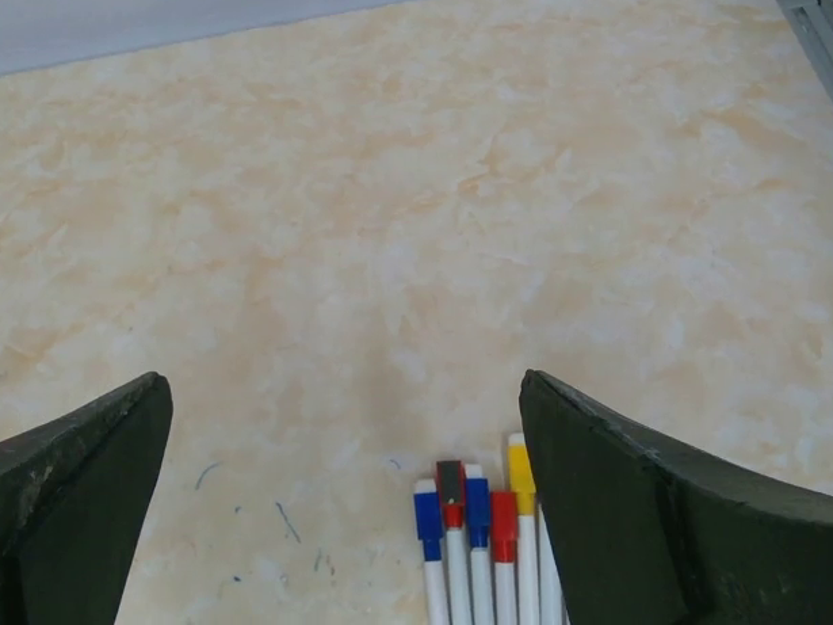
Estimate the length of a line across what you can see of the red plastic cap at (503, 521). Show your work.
Actual span ≈ 3.4 cm
Edge pixels: (503, 491), (503, 561)
Apparent span = 561 − 491 = 70 px
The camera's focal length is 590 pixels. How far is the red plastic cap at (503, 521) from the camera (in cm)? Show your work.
Distance from the camera = focal length × actual span / apparent span = 590 × 3.4 / 70 = 28.7 cm
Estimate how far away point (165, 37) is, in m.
0.47
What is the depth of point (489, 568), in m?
0.29
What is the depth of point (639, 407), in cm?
31.9
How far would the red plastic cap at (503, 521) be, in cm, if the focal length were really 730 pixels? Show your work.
Distance from the camera = focal length × actual span / apparent span = 730 × 3.4 / 70 = 35.5 cm
